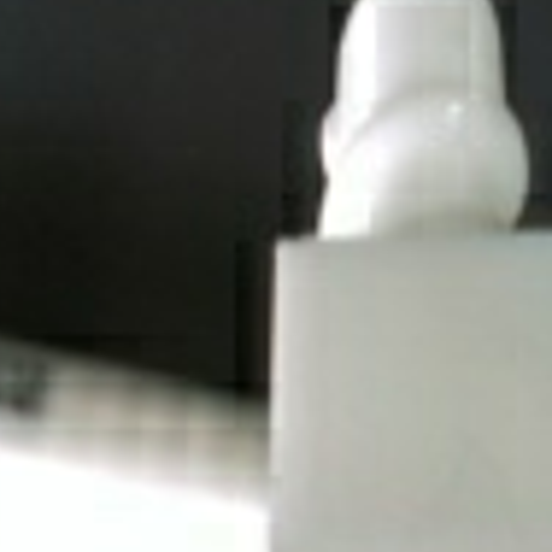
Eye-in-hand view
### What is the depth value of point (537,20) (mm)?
214 mm

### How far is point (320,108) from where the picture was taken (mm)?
218 mm

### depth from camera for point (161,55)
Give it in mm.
218 mm

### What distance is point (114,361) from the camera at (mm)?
226 mm

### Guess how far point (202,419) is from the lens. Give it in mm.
220 mm

